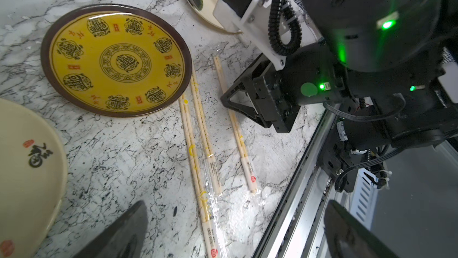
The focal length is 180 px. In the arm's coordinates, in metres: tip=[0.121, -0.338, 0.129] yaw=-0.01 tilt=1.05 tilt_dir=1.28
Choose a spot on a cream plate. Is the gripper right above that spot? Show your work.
Cream plate: pixel (14, 161)
Where the gripper would land: (183, 212)
Gap right in the picture: about -0.140 m
Gap up in the picture: about 0.034 m
Picture right, in the arm's axes = (cos(yaw), sin(yaw)) = (cos(-0.01), sin(-0.01)) = (1.000, -0.010)
Picture up, in the arm's axes = (-sin(yaw), cos(yaw)) = (0.010, 1.000)
Move = gap right * picture right + gap up * picture up = -0.140 * (1.000, -0.010) + 0.034 * (0.010, 1.000) = (-0.140, 0.035) m
New position = tip + move = (0.121, -0.338) + (-0.140, 0.035) = (-0.019, -0.303) m
Length of the move = sqrt((-0.140)^2 + 0.035^2) = 0.144 m
Lined up (within 0.02 m)? 0.144 >= 0.02, so no
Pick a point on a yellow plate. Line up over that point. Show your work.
Yellow plate: pixel (117, 59)
Where the gripper would land: (183, 212)
Gap right in the picture: about -0.098 m
Gap up in the picture: about 0.148 m
Picture right, in the arm's axes = (cos(yaw), sin(yaw)) = (cos(-0.01), sin(-0.01)) = (1.000, -0.010)
Picture up, in the arm's axes = (-sin(yaw), cos(yaw)) = (0.010, 1.000)
Move = gap right * picture right + gap up * picture up = -0.098 * (1.000, -0.010) + 0.148 * (0.010, 1.000) = (-0.097, 0.149) m
New position = tip + move = (0.121, -0.338) + (-0.097, 0.149) = (0.024, -0.189) m
Length of the move = sqrt((-0.097)^2 + 0.149^2) = 0.178 m
Lined up to begin with (within 0.02 m)? 0.178 >= 0.02, so no
